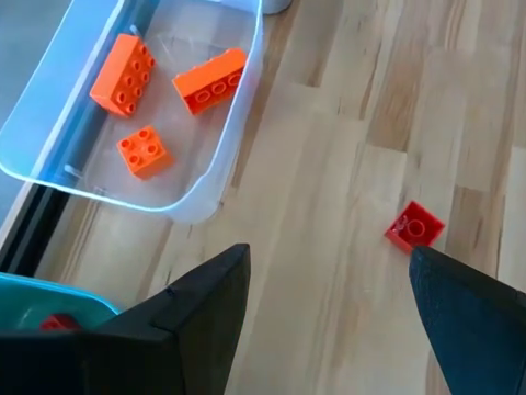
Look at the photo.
What's the lateral misalignment of the red block at <415, 229> relative to the jaws? No need to be exact.
0.08 m to the right
